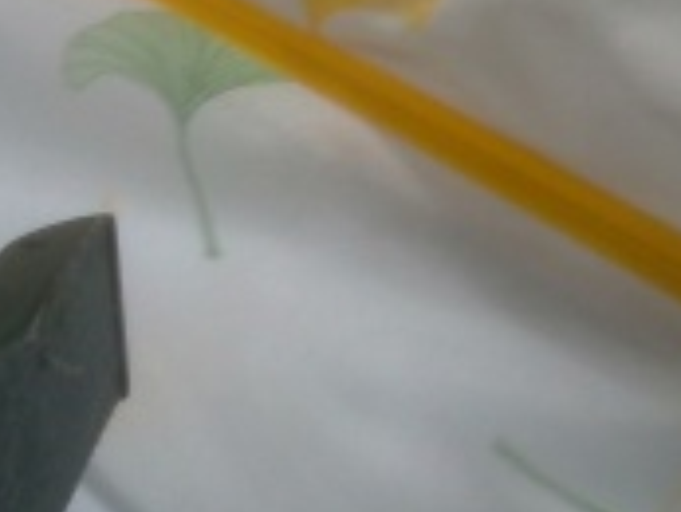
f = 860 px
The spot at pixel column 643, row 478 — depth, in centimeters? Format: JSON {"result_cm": 14.4}
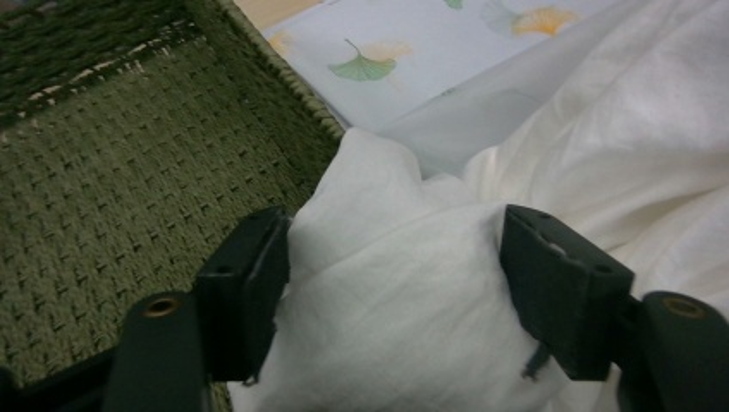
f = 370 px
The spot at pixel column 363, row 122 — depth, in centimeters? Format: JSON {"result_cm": 28.6}
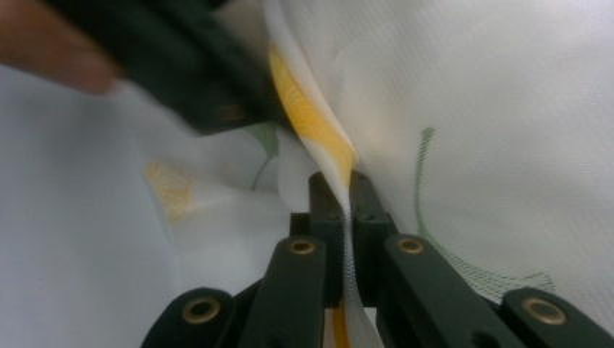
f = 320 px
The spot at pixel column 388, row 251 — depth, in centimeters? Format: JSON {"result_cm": 6.9}
